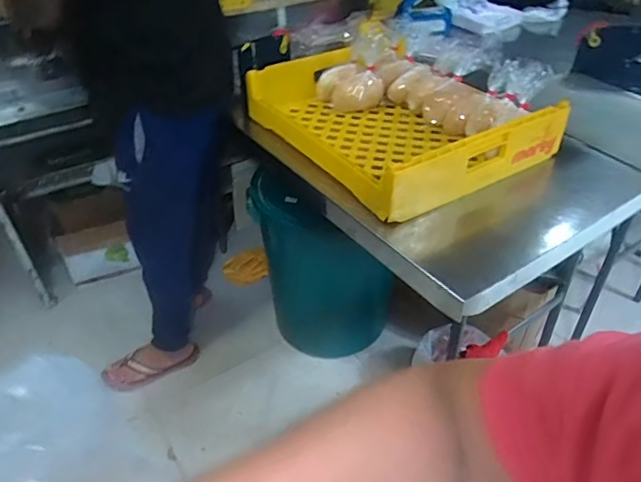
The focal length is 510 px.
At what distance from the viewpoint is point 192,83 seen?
1.177 m

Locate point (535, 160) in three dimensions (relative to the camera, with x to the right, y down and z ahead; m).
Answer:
(0.459, -0.171, 1.084)

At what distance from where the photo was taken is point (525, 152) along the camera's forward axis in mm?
1051

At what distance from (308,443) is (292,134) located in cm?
92.7

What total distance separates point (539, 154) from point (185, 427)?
112.2 centimetres

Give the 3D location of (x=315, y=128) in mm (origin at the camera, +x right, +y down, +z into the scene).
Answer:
(-12, -269, 1213)

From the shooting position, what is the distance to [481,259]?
937 millimetres

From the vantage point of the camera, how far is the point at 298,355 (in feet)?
5.039

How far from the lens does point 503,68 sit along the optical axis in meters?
1.108

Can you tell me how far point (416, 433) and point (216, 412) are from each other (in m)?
1.289

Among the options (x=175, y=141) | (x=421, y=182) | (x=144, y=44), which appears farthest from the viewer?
(x=175, y=141)

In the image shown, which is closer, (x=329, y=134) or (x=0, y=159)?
(x=329, y=134)

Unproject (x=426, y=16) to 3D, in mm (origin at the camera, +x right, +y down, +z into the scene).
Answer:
(369, -778, 1759)

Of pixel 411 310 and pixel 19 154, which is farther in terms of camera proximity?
pixel 19 154

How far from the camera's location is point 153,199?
130.3cm

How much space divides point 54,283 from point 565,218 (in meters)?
1.613

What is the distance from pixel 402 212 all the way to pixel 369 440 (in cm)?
68.0

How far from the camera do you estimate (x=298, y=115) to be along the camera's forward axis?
1241 millimetres

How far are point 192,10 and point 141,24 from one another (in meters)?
0.121

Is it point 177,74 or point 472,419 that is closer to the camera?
point 472,419

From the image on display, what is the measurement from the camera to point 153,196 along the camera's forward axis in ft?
4.267

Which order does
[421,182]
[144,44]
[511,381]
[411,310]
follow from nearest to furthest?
[511,381], [421,182], [144,44], [411,310]

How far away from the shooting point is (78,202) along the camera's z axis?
1.843 meters
